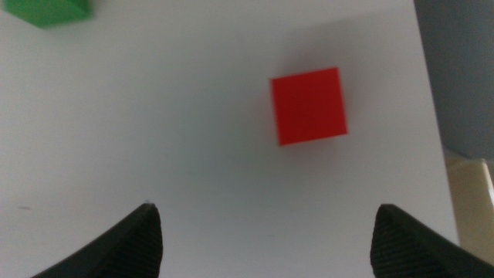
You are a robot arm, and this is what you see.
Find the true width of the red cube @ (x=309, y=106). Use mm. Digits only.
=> 47
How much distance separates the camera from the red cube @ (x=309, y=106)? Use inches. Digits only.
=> 9.5
